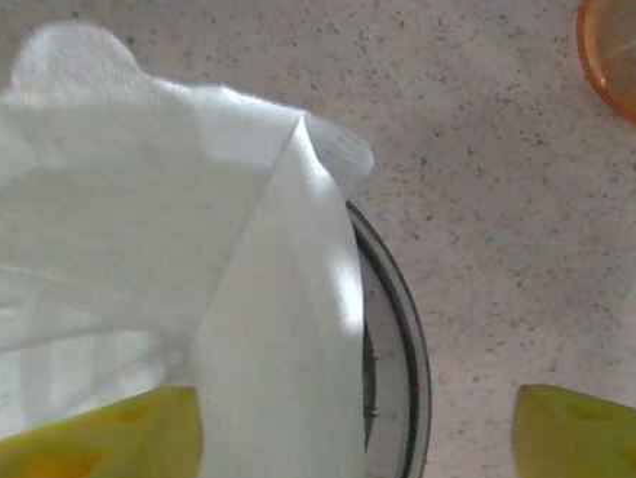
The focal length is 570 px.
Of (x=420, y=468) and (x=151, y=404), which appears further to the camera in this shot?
(x=420, y=468)

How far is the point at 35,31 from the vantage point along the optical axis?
0.874ft

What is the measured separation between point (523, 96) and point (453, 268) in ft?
0.331

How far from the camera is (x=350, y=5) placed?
28.6cm

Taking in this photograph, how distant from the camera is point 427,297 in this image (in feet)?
0.948

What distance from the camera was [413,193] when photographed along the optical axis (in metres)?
0.289

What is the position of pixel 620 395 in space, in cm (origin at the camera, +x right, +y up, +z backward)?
(16.3, -8.5, -30.2)

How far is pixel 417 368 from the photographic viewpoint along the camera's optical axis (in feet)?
0.359

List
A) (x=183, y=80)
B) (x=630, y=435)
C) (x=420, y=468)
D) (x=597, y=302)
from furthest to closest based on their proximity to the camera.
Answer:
1. (x=597, y=302)
2. (x=183, y=80)
3. (x=420, y=468)
4. (x=630, y=435)

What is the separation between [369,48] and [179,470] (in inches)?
9.62

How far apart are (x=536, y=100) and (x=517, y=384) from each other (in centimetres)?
15.1

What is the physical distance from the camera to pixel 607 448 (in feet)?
0.223

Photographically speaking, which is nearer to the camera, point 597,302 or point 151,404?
point 151,404

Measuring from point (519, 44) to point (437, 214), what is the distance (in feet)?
0.345

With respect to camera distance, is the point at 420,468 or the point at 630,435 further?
the point at 420,468

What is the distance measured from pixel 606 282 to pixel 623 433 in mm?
259

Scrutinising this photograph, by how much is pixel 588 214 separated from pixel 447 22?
0.129m

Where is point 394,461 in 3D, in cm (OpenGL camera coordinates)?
(1.5, -4.3, -11.2)

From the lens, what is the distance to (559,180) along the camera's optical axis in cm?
30.0

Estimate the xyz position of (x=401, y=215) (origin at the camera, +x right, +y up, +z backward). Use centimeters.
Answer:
(4.3, 1.2, -28.8)

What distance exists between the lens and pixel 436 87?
29.2 cm

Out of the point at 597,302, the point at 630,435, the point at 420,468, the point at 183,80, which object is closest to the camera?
the point at 630,435

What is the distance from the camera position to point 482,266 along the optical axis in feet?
0.962
